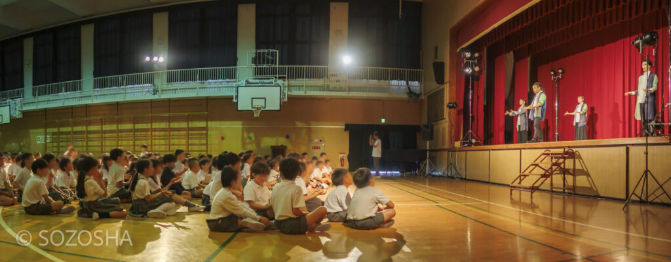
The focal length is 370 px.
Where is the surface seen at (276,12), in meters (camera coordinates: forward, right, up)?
(16.17, -2.56, 5.13)

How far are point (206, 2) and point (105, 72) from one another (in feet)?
19.7

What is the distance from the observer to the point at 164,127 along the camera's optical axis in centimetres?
1650

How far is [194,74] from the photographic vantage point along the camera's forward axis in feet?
53.5

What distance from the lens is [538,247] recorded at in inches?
129

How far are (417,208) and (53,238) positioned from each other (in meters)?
4.50

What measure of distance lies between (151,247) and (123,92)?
15.9 m

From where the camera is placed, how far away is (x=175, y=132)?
53.8 ft

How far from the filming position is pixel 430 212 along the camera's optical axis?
5.34m

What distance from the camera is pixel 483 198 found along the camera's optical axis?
6.77m

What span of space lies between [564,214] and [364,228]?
287 centimetres

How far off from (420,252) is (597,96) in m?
7.92

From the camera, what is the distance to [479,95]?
39.1ft

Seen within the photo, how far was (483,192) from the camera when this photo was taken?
791 cm

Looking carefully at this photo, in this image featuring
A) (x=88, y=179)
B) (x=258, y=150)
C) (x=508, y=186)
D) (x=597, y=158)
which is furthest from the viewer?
(x=258, y=150)

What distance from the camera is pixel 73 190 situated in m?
7.17

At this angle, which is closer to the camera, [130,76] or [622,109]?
[622,109]

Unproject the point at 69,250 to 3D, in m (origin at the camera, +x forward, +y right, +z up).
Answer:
(3.20, -2.27, -1.02)

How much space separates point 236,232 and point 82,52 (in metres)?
18.9

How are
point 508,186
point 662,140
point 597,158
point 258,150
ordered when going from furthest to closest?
point 258,150, point 508,186, point 597,158, point 662,140

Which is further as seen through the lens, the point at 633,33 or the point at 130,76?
the point at 130,76

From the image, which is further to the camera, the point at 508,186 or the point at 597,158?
the point at 508,186

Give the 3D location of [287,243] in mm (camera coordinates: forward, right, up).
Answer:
(3469, -446, -1040)
